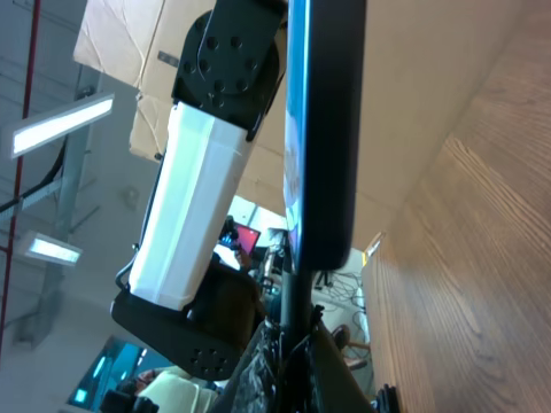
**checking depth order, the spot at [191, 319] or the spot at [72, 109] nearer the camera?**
spot at [191, 319]

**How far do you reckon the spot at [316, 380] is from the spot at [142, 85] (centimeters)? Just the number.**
92.6

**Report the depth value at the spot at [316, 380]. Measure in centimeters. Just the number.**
6.4

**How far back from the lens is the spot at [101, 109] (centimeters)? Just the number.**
369.3

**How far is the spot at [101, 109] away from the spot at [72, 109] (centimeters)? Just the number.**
29.8

